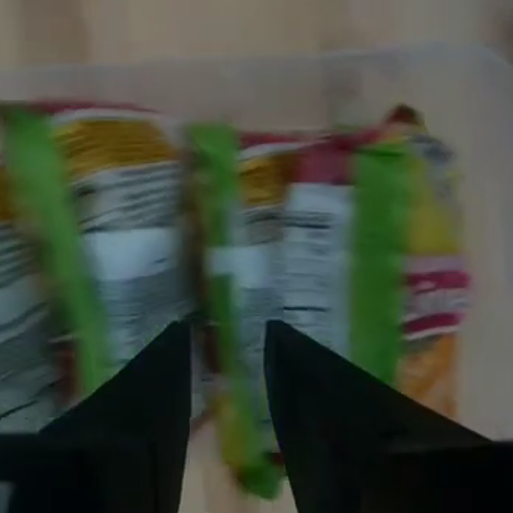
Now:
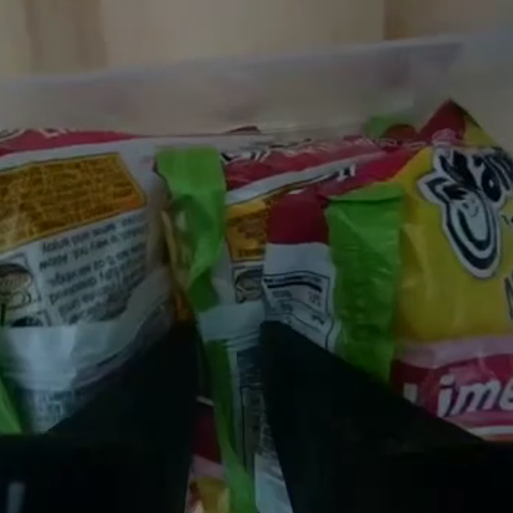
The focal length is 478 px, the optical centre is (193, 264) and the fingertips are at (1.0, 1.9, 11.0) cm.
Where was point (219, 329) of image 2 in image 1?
[227, 265]
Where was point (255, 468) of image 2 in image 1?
[255, 381]
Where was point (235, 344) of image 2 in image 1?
[239, 279]
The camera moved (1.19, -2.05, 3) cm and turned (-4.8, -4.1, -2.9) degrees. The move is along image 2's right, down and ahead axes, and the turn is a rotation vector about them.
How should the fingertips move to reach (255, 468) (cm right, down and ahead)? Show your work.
Same point in image 1: (255, 381)
Lens distortion: small
Corrected for the turn = (255, 381) rotated by (4.8, 4.1, 2.9) degrees = (284, 344)
Parallax in y = 344 - 468 = -124 px
Pixels from centre = 344 - 264 = 80 px
Depth = (focal length * move down - pixels from centre * move ahead) / parallax = (478 * (-2.05) - 80 * 3) / (-124) = (-979.9 - 240) / (-124) = -1219.9 / (-124) = 9.8 cm
Right of the camera = (x - centre x) * depth / focal length = (255 - 193) * 9.8 / 478 = 1.3 cm
Down from the camera = (y - centre y) * depth / focal length = (468 - 264) * 9.8 / 478 = 4.2 cm
From the fingertips = (right, down, depth) - fingertips = (1.3, 4.2, 9.8) - (1.0, 1.9, 11.0) = (0.3, 2.3, -1.2) cm
Is that point where the fingertips would close? no
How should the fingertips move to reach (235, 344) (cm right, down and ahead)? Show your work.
Same point in image 1: (239, 279)
Lens distortion: small
Corrected for the turn = (239, 279) rotated by (4.8, 4.1, 2.9) degrees = (274, 242)
Parallax in y = 242 - 344 = -102 px
Pixels from centre = 242 - 264 = -22 px
Depth = (focal length * move down - pixels from centre * move ahead) / parallax = (478 * (-2.05) - (-22) * 3) / (-102) = (-979.9 - (-66)) / (-102) = -913.9 / (-102) = 9.0 cm
Right of the camera = (x - centre x) * depth / focal length = (235 - 193) * 9.0 / 478 = 0.8 cm
Down from the camera = (y - centre y) * depth / focal length = (344 - 264) * 9.0 / 478 = 1.5 cm
From the fingertips = (right, down, depth) - fingertips = (0.8, 1.5, 9.0) - (1.0, 1.9, 11.0) = (-0.2, -0.4, -2.0) cm
Is that point where the fingertips would close? maybe
